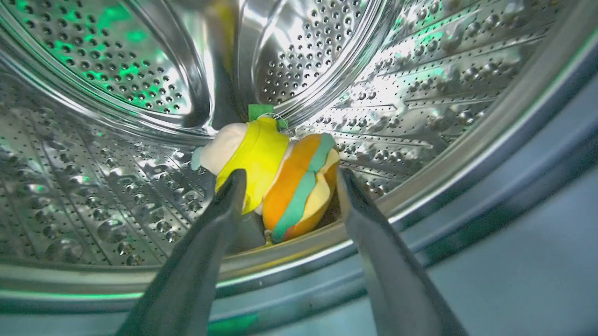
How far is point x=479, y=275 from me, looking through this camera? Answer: About 10.1 centimetres
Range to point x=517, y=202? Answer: About 9.9 centimetres
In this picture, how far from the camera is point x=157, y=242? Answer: About 17.6 centimetres
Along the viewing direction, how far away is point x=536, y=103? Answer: About 9.7 centimetres
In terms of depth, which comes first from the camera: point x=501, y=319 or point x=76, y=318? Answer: Point x=501, y=319
